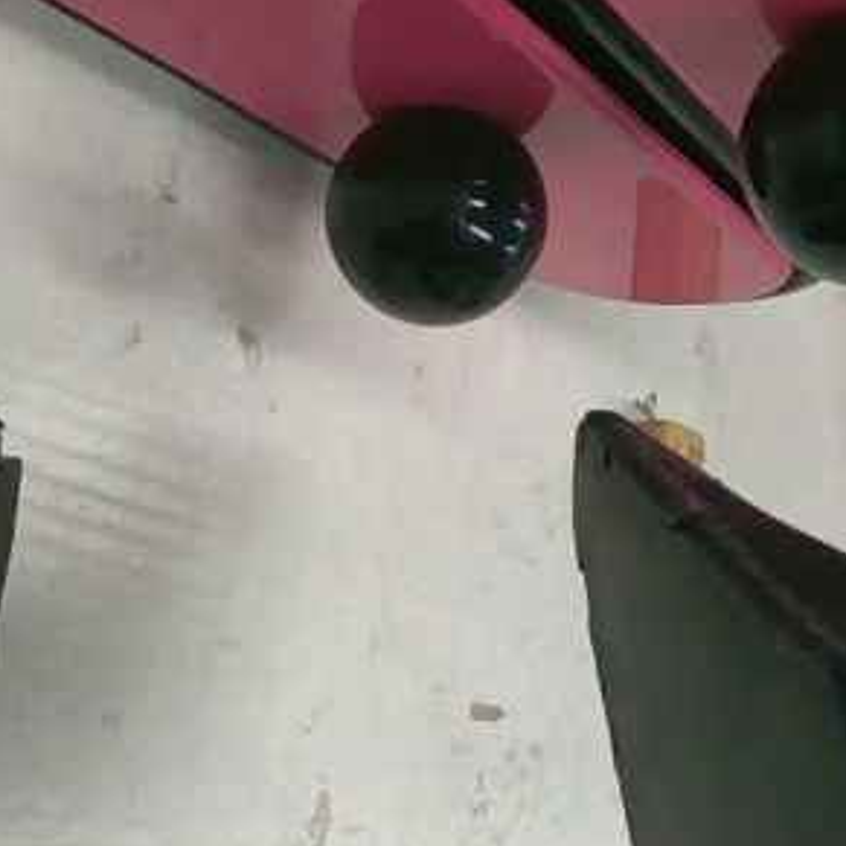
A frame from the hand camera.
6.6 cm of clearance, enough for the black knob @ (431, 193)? yes
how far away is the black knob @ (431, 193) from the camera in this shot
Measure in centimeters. around 16.5 cm
